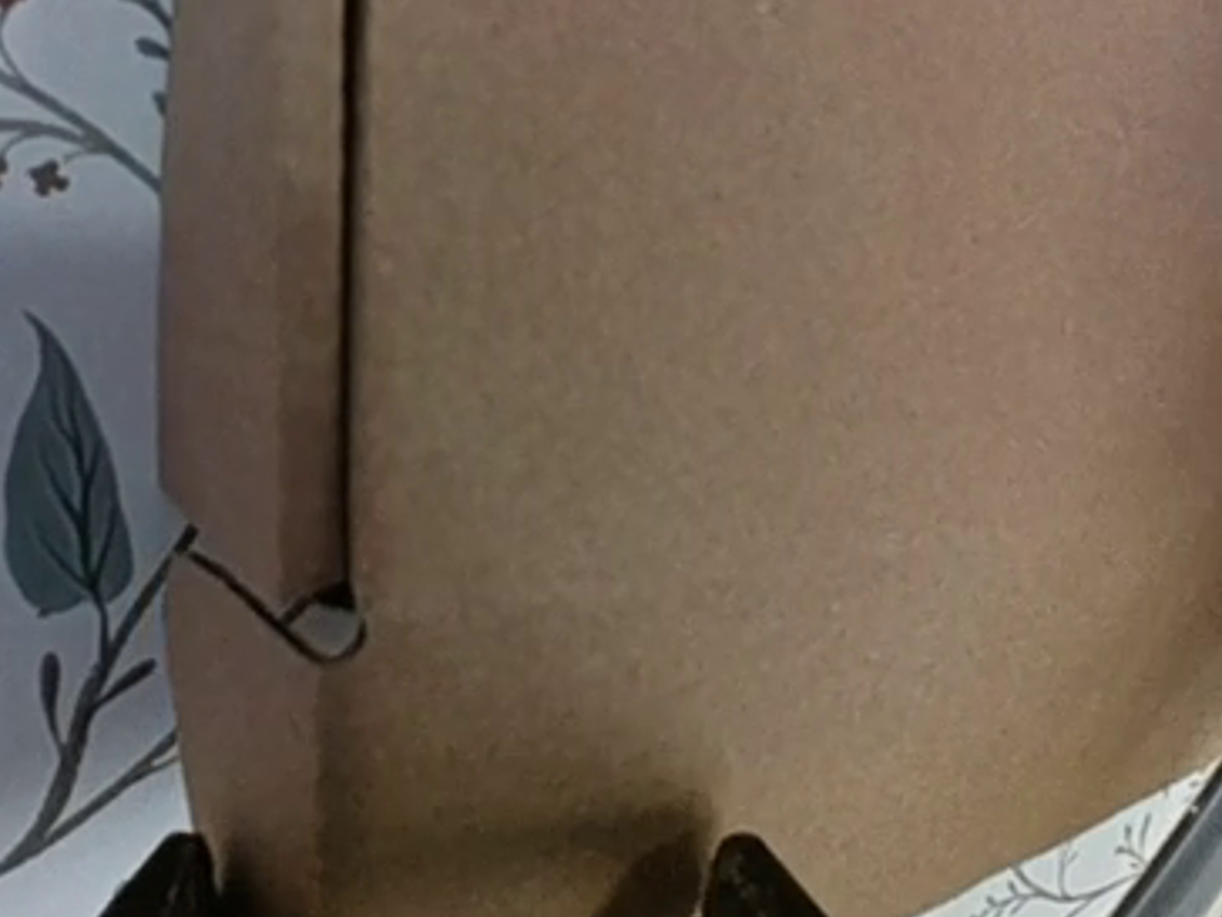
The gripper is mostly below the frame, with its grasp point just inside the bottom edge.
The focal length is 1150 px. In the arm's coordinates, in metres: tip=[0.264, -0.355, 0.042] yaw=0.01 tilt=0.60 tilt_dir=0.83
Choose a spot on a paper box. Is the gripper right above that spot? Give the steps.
Paper box: at (757, 122)
Where the gripper would land: (464, 897)
Offset right in the picture ≈ 0.022 m
Offset up in the picture ≈ 0.068 m
Picture right, in the arm's axes = (cos(yaw), sin(yaw)) = (cos(0.01), sin(0.01)) = (1.000, 0.010)
Picture up, in the arm's axes = (-sin(yaw), cos(yaw)) = (-0.010, 1.000)
Move = offset right × picture right + offset up × picture up = 0.022 × (1.000, 0.010) + 0.068 × (-0.010, 1.000) = (0.021, 0.068) m
Target = tip + move = (0.264, -0.355) + (0.021, 0.068) = (0.285, -0.287) m
Distance to move = √(0.021² + 0.068²) = 0.071 m
Lined up (within 0.02 m)? 0.071 ≥ 0.02, so no
